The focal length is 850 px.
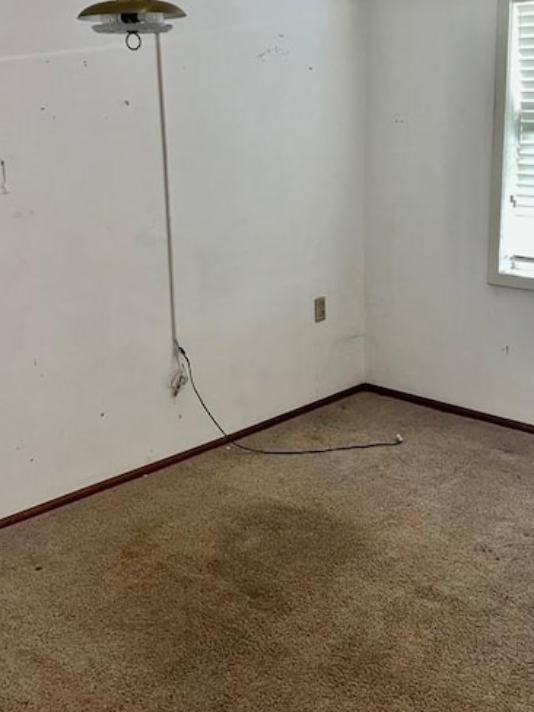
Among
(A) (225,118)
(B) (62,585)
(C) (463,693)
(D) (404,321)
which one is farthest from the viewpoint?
(D) (404,321)

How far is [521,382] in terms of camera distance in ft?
12.7

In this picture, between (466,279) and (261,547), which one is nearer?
(261,547)

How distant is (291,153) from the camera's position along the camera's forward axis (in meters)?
3.86

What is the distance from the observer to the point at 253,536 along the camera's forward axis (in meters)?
3.04

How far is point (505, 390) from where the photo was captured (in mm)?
3935

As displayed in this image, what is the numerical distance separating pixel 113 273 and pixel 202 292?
46 centimetres

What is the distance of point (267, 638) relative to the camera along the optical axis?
247 centimetres

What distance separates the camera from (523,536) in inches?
117

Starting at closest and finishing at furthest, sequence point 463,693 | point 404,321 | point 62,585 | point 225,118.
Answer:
point 463,693
point 62,585
point 225,118
point 404,321

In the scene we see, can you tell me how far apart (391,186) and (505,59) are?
851 millimetres

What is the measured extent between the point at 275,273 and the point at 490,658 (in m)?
2.07

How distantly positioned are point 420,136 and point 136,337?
65.3 inches

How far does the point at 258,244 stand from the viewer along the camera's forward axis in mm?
3827

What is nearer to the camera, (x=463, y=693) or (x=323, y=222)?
(x=463, y=693)

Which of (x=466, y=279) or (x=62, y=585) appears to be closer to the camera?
(x=62, y=585)

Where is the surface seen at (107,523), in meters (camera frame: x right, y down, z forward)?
(-0.57, 0.59, 3.17)

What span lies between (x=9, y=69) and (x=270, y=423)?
197cm

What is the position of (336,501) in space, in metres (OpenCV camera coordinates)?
(0.26, 0.54, 3.27)

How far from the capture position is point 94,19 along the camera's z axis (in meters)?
3.05

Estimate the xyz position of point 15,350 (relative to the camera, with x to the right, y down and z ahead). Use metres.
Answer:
(-0.88, -0.02, 3.09)

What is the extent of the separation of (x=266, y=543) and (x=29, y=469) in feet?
3.02

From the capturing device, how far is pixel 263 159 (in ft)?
12.3
